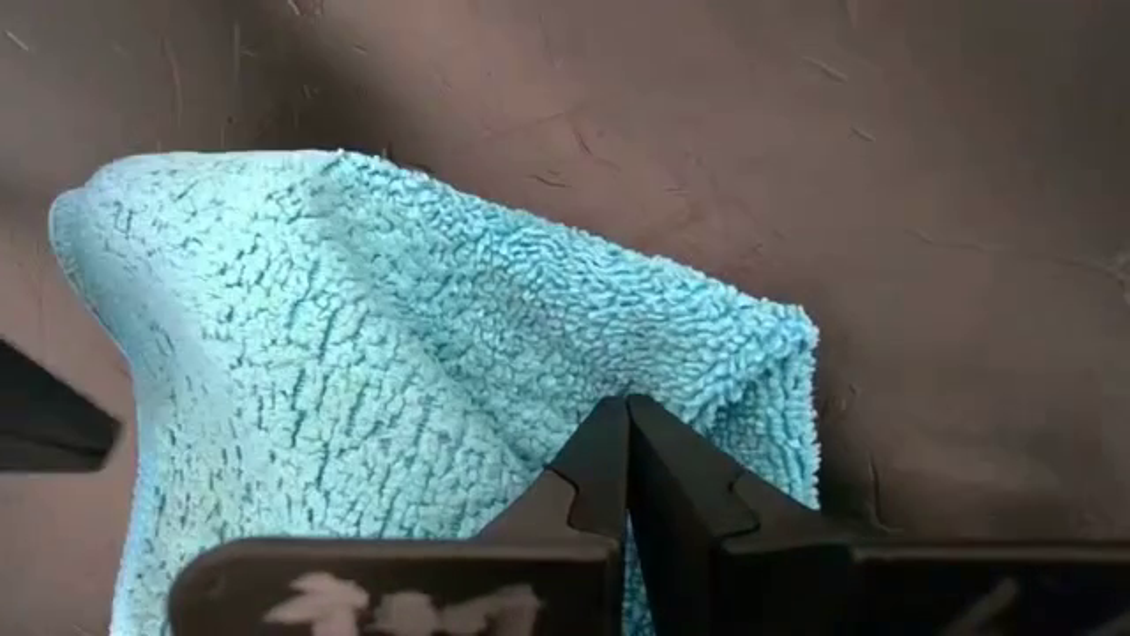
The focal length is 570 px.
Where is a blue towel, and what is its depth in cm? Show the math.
Pixel: (378, 333)
Edges: (136, 397), (765, 301)
Apparent size = √((765 − 136)² + (397 − 301)²) = 636 px
Actual size ≈ 12.8 cm
Depth = focal length × actual size / apparent size = 570 × 12.8 / 636 = 11.5 cm
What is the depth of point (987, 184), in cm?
9.9
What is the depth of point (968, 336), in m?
0.10
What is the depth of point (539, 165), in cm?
12.2
